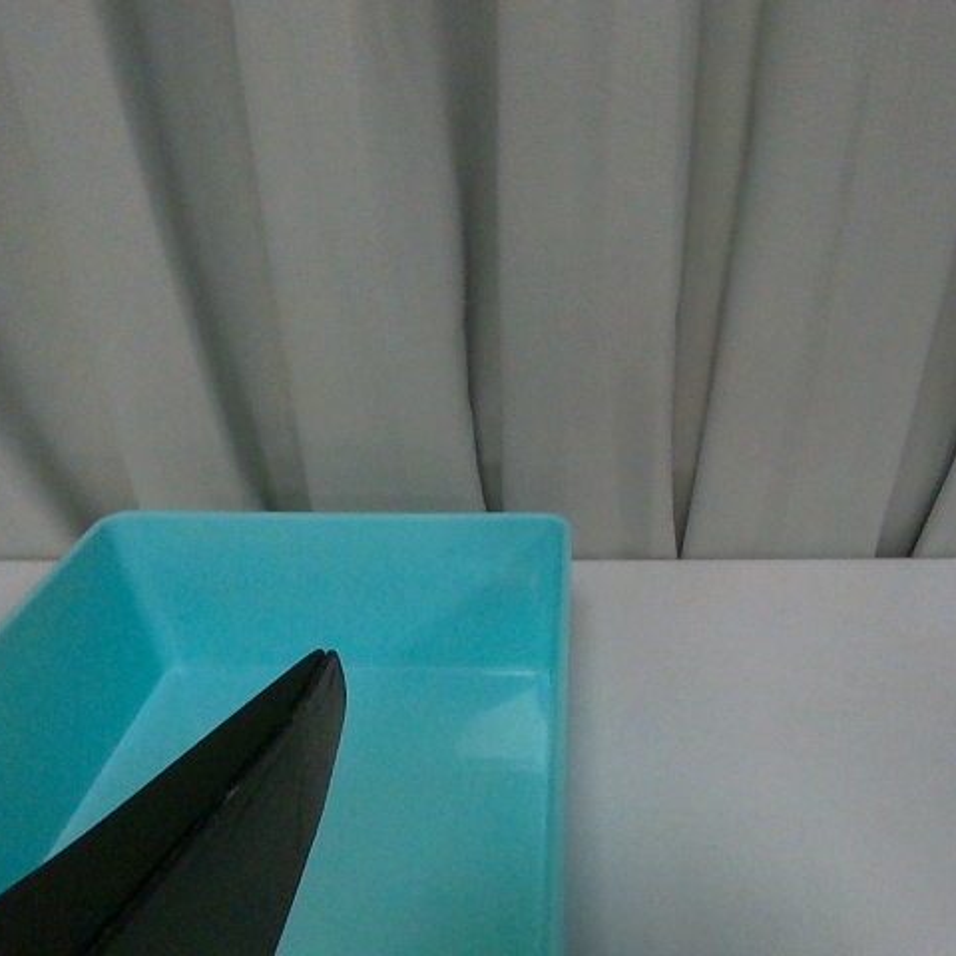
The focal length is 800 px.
Determine if the end effector, advanced 32cm along its pointing direction, would still be short of the teal bin near [562, 600]. Format: JSON

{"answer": false}

Determine whether the teal bin near [562, 600] is positioned to the right of the gripper in the frame. Format: JSON

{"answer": false}

